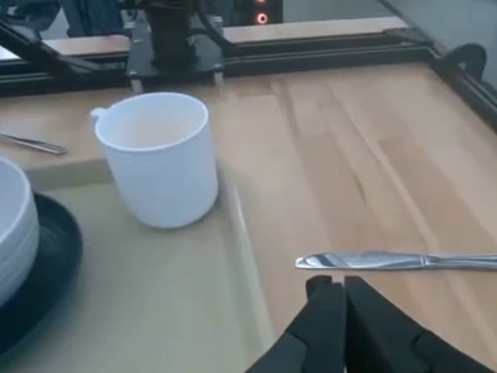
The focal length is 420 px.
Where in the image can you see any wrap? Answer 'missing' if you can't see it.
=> missing
